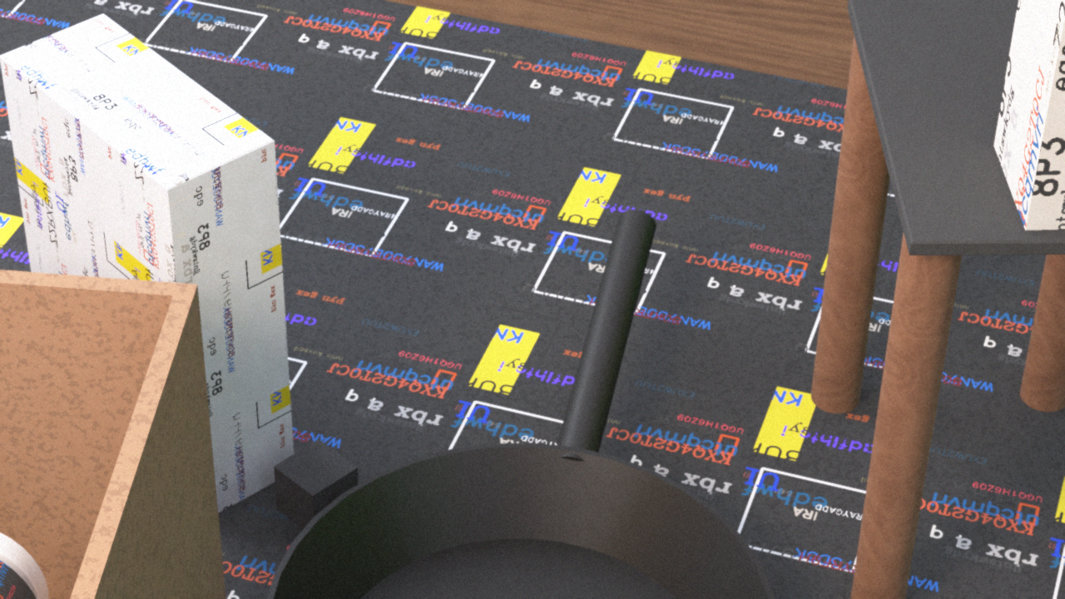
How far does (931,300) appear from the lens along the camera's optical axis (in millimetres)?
1047

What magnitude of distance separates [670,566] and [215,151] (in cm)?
30.4

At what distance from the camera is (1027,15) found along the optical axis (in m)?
1.012

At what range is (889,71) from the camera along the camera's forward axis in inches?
44.05

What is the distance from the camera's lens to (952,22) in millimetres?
1154

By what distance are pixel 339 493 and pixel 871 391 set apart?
0.304m

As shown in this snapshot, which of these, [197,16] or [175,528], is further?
[197,16]

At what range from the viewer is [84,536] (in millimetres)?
1116

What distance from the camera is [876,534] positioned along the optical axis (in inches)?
44.88

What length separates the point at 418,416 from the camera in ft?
4.235

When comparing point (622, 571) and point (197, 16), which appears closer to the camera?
point (622, 571)

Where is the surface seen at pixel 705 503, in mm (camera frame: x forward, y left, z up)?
(1177, -85, -100)

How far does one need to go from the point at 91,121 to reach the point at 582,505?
310 mm

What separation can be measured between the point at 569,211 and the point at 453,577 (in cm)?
31.6

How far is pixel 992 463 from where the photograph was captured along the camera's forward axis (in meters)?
1.269

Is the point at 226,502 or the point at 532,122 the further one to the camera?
the point at 532,122

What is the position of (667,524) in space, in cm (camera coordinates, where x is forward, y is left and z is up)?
(118.9, -6.7, -11.2)

